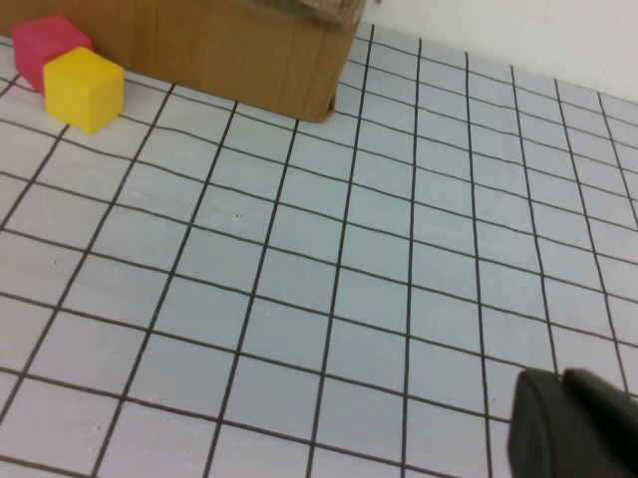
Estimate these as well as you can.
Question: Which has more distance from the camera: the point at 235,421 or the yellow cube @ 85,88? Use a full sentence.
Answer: Of the pair the yellow cube @ 85,88 and the point at 235,421, the one farther out is the yellow cube @ 85,88.

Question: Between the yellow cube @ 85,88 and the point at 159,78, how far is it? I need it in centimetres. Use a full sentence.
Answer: distance from the point at 159,78 to the yellow cube @ 85,88 is roughly 8.2 centimetres

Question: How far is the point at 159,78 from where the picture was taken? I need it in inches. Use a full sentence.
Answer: The camera is separated from the point at 159,78 by 17.3 inches.

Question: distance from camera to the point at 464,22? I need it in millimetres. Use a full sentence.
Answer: The range from the camera to the point at 464,22 is 566 millimetres.

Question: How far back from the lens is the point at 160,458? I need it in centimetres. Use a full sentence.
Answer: The distance from the camera to the point at 160,458 is 28.0 centimetres.

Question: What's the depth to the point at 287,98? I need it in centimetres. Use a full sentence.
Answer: Looking through the camera, the point at 287,98 is about 44.1 centimetres away.

